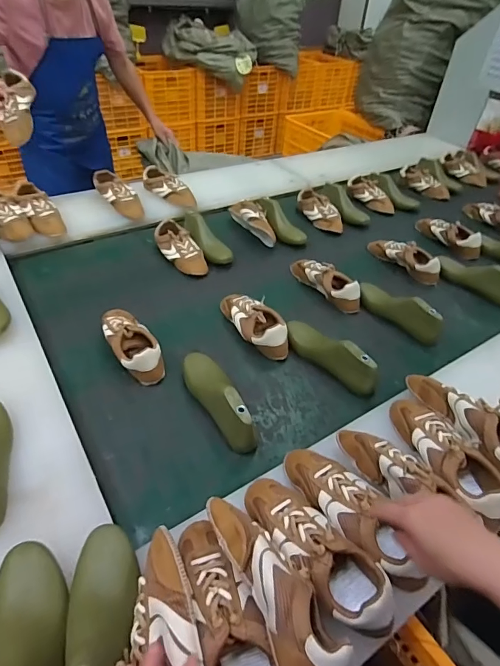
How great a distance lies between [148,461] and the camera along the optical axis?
0.687 meters

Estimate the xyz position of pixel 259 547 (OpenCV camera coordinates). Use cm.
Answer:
(1.0, 24.0, 47.9)

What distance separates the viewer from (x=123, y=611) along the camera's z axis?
0.462 metres

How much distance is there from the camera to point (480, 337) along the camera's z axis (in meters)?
1.073

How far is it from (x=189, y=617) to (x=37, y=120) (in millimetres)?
1574

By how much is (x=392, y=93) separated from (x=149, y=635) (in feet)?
7.962

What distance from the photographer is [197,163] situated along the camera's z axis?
164.6 cm

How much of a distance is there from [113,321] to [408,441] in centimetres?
59.3

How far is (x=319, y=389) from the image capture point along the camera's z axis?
0.826m

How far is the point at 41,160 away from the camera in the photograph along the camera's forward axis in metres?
1.501

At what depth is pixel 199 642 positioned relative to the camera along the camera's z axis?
42.9 centimetres

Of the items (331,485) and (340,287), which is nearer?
(331,485)

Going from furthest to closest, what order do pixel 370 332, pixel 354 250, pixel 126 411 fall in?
pixel 354 250 → pixel 370 332 → pixel 126 411

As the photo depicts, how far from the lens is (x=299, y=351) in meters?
0.858

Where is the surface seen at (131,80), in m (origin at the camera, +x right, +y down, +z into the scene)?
(-0.459, -0.977, 1.560)

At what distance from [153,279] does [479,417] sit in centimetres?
77.2

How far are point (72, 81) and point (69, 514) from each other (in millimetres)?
1413

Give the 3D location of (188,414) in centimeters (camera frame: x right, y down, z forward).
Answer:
(-11.2, 14.6, 75.9)

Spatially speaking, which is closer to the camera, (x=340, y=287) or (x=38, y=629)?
(x=38, y=629)

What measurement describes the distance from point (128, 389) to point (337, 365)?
15.88 inches

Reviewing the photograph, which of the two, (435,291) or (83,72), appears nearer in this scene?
(435,291)

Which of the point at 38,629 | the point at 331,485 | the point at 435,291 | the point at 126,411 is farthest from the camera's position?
the point at 435,291

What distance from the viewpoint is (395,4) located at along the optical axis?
197.3 cm
